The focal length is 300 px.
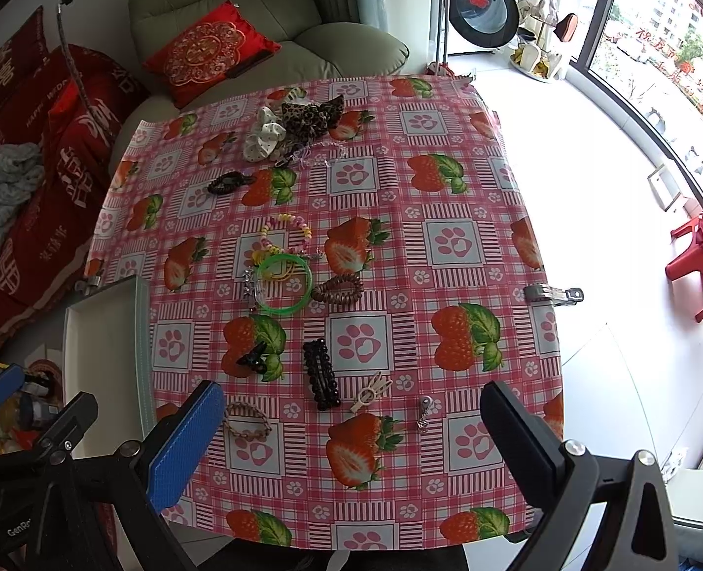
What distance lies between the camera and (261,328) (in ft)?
1.18

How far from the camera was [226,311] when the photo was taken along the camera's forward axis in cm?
37.2

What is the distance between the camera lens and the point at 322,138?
471 millimetres

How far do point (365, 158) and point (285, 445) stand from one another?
0.41 metres

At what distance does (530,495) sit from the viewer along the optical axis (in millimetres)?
62

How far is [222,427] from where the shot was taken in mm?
317

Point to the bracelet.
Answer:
[247,419]

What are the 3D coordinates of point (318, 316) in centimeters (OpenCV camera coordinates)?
(-4.0, 3.7, 35.9)

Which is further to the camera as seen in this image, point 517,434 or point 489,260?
point 489,260

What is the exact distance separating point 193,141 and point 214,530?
68.6 cm

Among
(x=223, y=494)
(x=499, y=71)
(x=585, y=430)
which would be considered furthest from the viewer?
(x=499, y=71)

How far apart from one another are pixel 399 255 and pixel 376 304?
0.07 m

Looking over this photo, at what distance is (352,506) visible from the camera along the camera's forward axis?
271 millimetres

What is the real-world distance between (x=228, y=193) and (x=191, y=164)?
0.479 feet

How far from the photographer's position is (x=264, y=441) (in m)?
0.31

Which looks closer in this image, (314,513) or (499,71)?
(314,513)

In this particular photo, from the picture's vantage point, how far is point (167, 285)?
0.40m

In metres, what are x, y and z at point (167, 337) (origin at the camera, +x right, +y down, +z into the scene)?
(-0.258, 0.071, 0.365)
